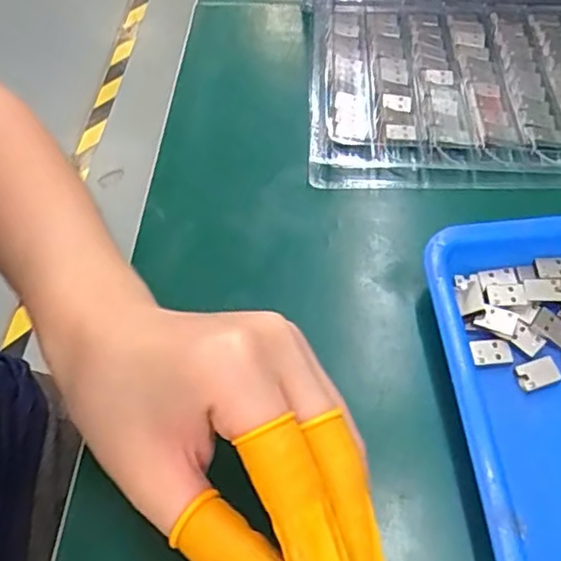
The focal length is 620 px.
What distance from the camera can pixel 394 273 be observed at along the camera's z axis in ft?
1.019

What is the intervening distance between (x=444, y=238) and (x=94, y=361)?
0.164m

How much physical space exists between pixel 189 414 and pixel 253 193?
18.5 cm

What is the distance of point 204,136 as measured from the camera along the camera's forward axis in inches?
14.98

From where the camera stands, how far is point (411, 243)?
0.320 meters

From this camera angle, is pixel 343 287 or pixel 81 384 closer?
pixel 81 384

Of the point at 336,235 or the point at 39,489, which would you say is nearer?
the point at 336,235

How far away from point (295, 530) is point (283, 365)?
46 millimetres

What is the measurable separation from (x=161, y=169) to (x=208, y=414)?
208 mm

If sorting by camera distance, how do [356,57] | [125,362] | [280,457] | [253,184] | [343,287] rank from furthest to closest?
[356,57] > [253,184] > [343,287] > [125,362] > [280,457]

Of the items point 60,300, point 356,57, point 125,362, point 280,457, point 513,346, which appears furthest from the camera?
point 356,57

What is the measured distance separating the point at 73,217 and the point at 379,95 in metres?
0.194

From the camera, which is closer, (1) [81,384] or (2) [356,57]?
(1) [81,384]

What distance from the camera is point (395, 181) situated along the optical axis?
34.4 cm

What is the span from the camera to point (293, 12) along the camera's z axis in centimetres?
44.8

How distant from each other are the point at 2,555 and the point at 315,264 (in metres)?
0.229

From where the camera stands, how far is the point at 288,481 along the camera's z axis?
0.572 feet

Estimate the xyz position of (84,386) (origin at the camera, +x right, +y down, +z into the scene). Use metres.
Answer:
(-0.065, 0.035, 0.216)

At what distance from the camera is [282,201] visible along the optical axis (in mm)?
344

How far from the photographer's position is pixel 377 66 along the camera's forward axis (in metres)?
0.383

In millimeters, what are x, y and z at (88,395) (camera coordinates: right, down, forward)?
(-62, 37, 214)

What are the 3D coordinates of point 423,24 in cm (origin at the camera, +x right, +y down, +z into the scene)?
(9.9, -17.8, 41.4)

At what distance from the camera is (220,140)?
38.0cm
